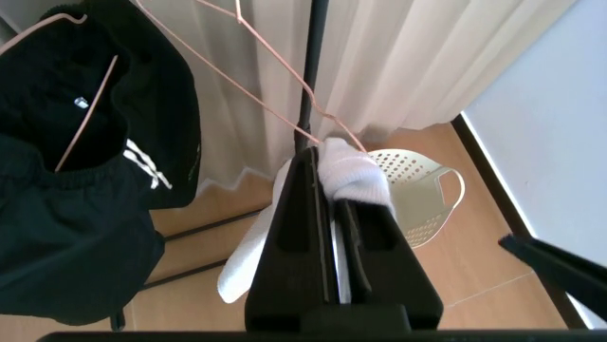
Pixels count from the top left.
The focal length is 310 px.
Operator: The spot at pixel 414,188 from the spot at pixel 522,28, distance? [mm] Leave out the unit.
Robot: 668
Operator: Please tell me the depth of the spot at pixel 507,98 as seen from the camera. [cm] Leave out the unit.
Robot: 130.1
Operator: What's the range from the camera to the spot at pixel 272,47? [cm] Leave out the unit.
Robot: 77.0
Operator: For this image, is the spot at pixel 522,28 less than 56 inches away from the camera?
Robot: Yep.
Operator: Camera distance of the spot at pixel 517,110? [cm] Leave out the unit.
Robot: 127.2
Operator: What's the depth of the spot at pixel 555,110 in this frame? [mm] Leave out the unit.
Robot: 1122
